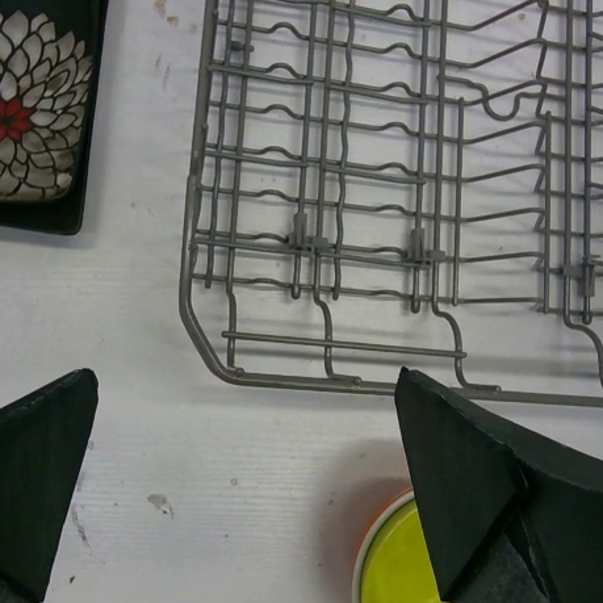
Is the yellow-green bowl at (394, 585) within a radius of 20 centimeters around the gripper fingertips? No
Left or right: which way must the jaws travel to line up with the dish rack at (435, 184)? Easy: right.
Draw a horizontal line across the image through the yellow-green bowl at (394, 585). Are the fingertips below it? No.
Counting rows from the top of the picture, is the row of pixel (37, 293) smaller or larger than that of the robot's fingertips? The row number is smaller for pixel (37, 293).
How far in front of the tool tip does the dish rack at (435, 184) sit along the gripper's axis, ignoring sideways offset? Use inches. 9.1 inches forward.
